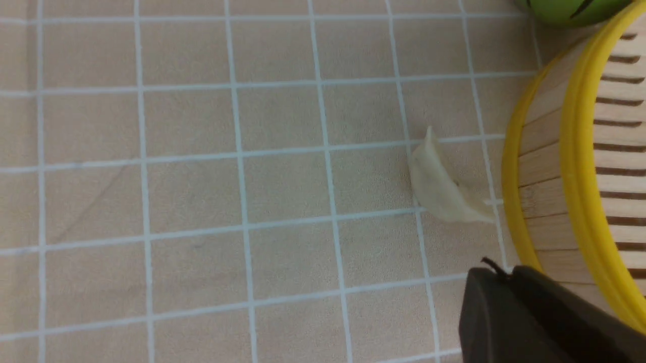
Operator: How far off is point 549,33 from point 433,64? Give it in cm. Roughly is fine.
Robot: The segment joining point 433,64 and point 549,33 has a length of 8 cm.
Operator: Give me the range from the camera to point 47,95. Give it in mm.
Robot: In camera coordinates, point 47,95 has a depth of 229 mm.
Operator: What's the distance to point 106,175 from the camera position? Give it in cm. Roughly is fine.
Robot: The camera sees point 106,175 at a depth of 23 cm.
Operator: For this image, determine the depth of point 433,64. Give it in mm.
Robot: The depth of point 433,64 is 272 mm.
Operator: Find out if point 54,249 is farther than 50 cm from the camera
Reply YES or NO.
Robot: NO
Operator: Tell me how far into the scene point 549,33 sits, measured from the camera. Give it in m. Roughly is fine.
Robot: In this image, the depth of point 549,33 is roughly 0.29 m.
